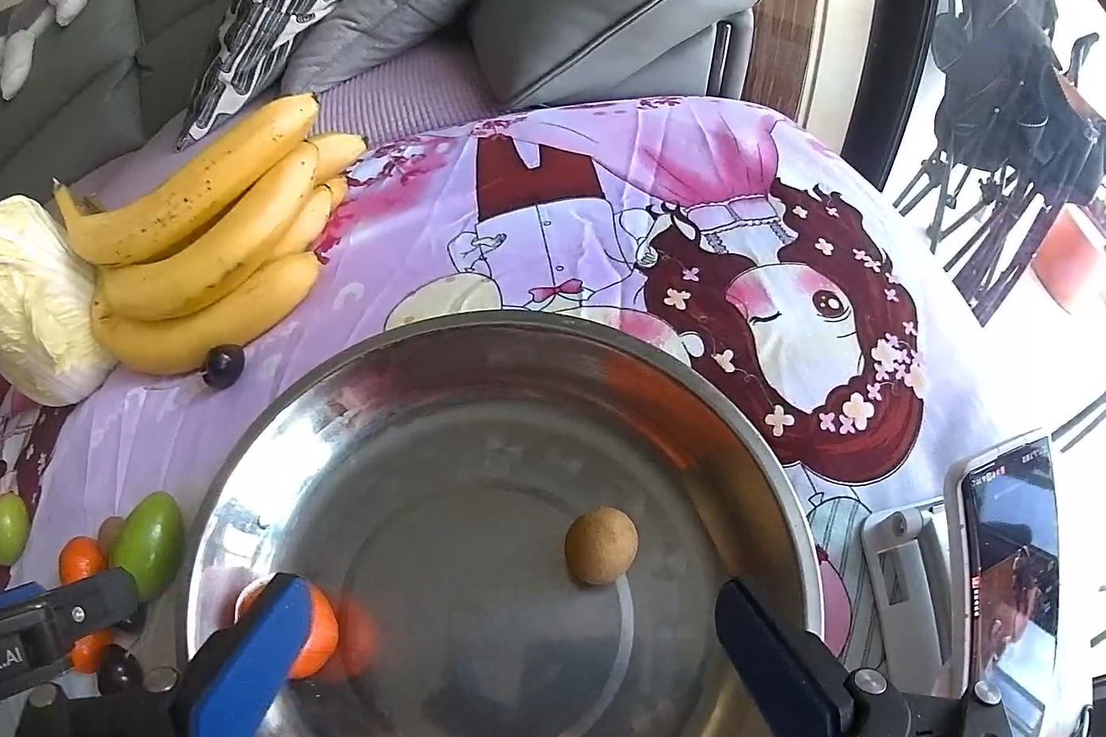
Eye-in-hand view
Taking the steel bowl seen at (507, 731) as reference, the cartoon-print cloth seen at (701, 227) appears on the right side in the photo.
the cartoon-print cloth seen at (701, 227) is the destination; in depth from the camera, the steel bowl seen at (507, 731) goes farther
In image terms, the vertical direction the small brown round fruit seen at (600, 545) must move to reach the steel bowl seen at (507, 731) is down.
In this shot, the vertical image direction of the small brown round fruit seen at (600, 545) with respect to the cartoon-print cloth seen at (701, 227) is down.
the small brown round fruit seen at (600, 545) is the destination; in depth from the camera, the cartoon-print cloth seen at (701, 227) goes closer
